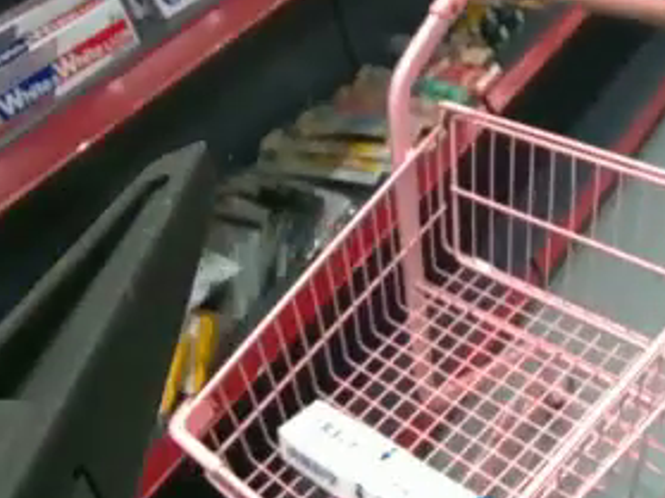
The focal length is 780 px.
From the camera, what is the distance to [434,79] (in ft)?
4.433

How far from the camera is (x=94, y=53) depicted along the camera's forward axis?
81.7 cm

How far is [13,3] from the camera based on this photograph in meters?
1.045

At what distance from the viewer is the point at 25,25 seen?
0.843m

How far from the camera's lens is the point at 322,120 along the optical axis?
1.348m

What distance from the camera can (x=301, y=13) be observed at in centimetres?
134.3

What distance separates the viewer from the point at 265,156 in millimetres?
1321

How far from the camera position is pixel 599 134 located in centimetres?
171.6

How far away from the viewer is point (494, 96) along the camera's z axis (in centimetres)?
132.1
